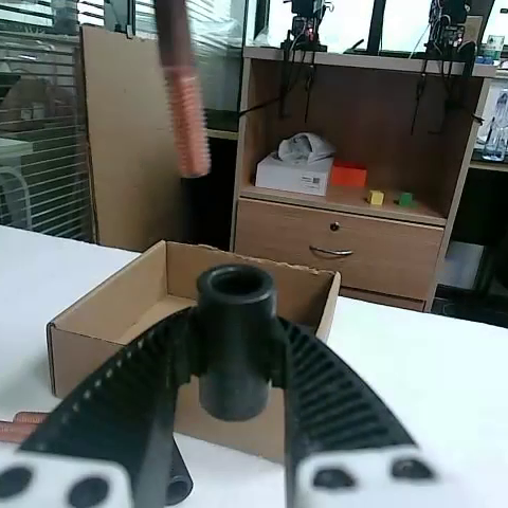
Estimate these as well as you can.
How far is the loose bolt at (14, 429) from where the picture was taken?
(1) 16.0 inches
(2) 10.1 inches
(2)

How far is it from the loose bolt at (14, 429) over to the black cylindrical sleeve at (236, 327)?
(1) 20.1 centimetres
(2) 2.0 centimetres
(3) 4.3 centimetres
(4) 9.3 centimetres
(1)

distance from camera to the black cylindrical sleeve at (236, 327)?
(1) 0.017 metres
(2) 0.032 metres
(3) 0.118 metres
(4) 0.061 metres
(3)

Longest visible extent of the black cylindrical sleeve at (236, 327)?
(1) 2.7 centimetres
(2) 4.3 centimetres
(2)

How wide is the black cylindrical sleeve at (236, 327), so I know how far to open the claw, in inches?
0.7 inches

